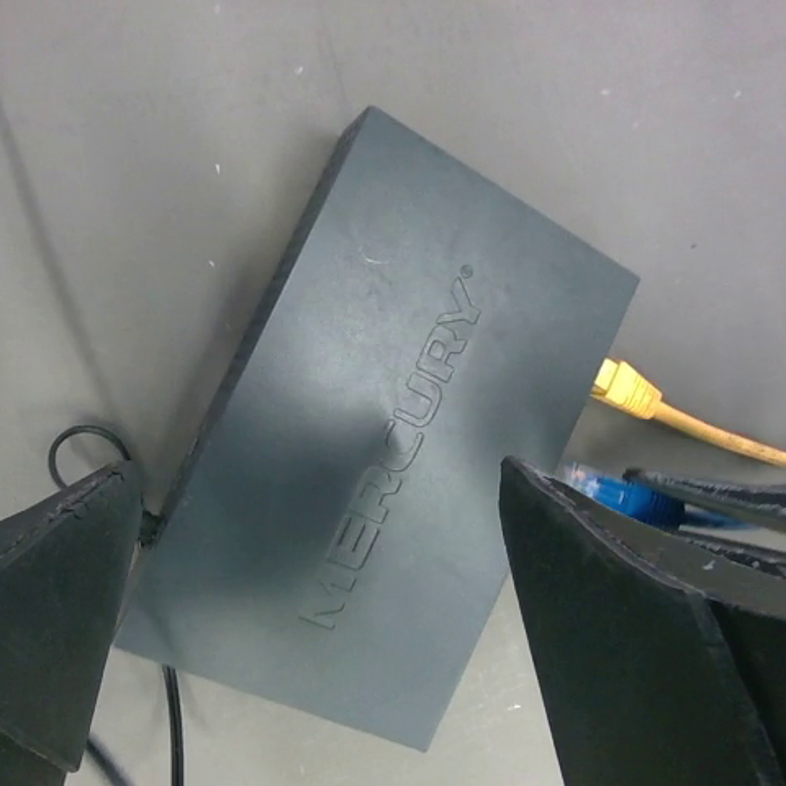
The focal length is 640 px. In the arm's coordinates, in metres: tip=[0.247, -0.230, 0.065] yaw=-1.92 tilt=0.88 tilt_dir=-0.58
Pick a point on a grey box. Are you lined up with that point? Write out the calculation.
Grey box: at (429, 336)
Going straight down, the gripper lands at: (295, 463)
Gap right in the picture ≈ 0.037 m
Gap up in the picture ≈ 0.035 m
Picture right, in the arm's axes = (cos(yaw), sin(yaw)) = (cos(-1.92), sin(-1.92)) = (-0.342, -0.940)
Picture up, in the arm's axes = (-sin(yaw), cos(yaw)) = (0.940, -0.342)
Move = gap right · picture right + gap up · picture up = 0.037 · (-0.342, -0.940) + 0.035 · (0.940, -0.342) = (0.020, -0.047) m
Goal = tip + move = (0.247, -0.230) + (0.020, -0.047) = (0.267, -0.277) m
Length of the move = √(0.020² + (-0.047)²) = 0.051 m
Lined up (within 0.02 m)? 0.051 ≥ 0.02, so no
